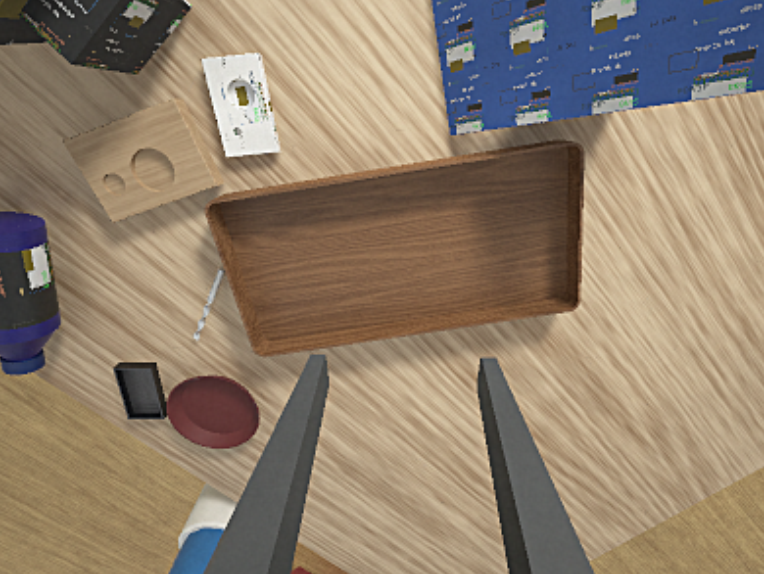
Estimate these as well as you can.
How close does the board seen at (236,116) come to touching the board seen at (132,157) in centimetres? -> 1.4
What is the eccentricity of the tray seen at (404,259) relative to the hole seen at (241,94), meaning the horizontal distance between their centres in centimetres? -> 17.9
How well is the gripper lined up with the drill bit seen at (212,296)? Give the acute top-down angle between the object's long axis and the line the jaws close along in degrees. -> 62
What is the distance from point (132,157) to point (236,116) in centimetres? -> 8.9
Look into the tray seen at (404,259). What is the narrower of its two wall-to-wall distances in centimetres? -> 14.3
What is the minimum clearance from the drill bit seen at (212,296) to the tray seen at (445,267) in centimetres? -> 1.1
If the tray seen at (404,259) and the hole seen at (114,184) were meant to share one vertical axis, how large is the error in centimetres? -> 24.2
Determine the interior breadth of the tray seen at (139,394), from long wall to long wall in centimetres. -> 3.4
